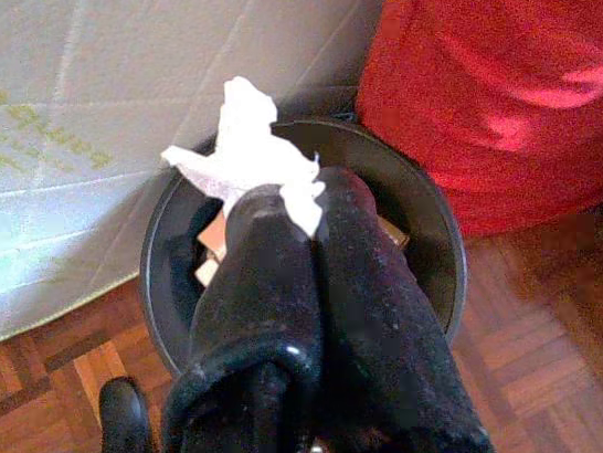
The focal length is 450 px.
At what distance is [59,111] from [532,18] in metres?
0.269

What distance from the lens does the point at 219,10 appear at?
0.917 ft

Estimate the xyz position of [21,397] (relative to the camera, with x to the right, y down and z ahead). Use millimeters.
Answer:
(-433, 264, 680)

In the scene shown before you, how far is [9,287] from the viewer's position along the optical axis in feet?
1.584

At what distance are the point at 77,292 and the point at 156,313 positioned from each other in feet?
0.863

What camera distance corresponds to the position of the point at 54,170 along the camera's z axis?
335 mm

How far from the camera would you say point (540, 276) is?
64.3 cm

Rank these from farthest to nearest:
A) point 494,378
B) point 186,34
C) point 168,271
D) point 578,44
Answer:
point 494,378 → point 168,271 → point 186,34 → point 578,44

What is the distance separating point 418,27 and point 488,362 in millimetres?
530

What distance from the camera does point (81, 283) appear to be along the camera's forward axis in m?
0.589

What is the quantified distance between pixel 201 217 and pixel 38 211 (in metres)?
0.158

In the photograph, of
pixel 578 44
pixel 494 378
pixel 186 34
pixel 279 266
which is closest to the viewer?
pixel 279 266

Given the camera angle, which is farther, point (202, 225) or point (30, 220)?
point (202, 225)

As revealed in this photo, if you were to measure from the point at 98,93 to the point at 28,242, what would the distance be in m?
0.204

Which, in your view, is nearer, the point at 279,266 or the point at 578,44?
the point at 279,266

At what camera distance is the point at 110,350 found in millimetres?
671

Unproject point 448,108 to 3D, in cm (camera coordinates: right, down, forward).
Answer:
(9.6, -7.7, 29.4)

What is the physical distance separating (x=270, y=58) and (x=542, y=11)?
0.211 meters

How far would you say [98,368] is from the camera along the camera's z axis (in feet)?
2.196

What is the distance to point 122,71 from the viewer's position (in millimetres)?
278

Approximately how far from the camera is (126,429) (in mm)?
626

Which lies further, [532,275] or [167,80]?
[532,275]

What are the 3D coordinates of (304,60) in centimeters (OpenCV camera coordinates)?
(0.2, -14.1, 37.9)
